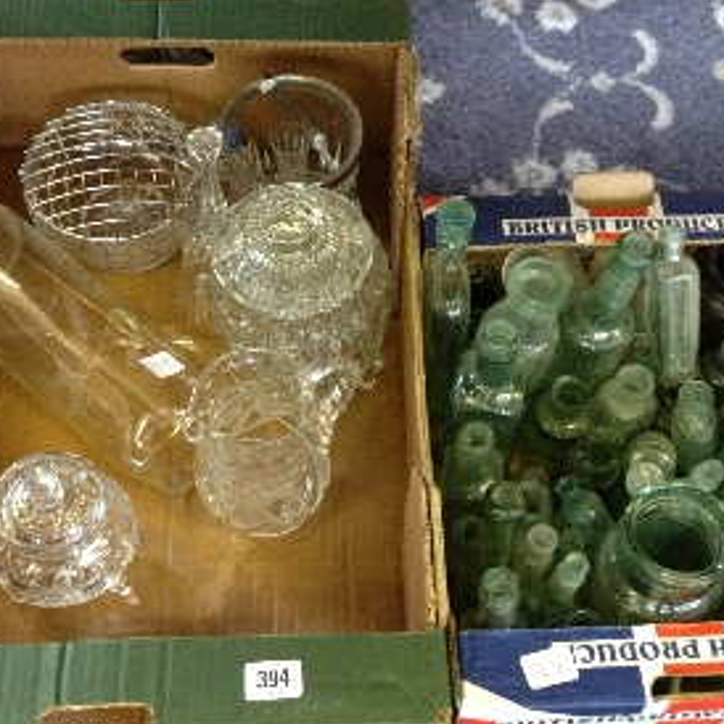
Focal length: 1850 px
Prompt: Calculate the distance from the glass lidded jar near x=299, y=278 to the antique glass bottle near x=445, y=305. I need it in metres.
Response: 0.11 m

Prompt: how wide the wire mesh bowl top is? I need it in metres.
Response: 0.13 m

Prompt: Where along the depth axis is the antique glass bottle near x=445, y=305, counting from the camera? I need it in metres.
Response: 1.35 m

